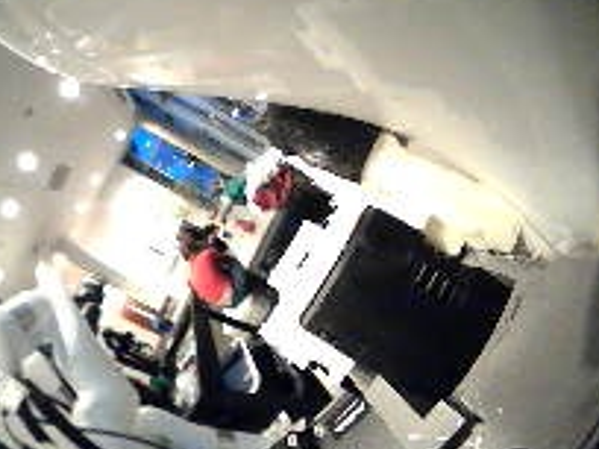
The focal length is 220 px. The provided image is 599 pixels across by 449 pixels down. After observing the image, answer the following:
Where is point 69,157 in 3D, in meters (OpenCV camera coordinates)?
(-4.418, -1.265, 2.738)

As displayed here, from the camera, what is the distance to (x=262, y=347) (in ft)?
3.198

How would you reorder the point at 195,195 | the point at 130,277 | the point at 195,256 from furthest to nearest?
1. the point at 195,195
2. the point at 130,277
3. the point at 195,256

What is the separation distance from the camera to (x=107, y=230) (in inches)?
165.97

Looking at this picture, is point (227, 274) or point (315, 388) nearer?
point (315, 388)

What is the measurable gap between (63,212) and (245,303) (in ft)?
15.765

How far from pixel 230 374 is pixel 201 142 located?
17.724ft

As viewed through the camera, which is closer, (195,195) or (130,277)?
(130,277)

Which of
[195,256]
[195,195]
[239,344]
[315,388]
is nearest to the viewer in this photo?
[315,388]

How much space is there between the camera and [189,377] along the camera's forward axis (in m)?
0.584

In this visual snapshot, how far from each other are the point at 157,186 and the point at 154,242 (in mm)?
1480

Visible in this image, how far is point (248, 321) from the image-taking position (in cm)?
180.0

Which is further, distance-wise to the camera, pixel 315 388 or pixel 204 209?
pixel 204 209

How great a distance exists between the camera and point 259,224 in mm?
1560

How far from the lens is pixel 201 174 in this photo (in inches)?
216.29

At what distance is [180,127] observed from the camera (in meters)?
4.783

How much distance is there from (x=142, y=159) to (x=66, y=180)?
7.269 feet

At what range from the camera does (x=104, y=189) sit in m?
4.264

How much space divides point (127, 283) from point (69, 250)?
1779mm

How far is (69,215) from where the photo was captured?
334.9 centimetres

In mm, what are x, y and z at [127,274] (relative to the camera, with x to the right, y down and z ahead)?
(-4149, 1313, 4400)

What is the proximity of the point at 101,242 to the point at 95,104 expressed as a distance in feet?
10.724

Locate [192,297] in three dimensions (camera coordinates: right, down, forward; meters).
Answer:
(-0.624, 0.449, 1.194)
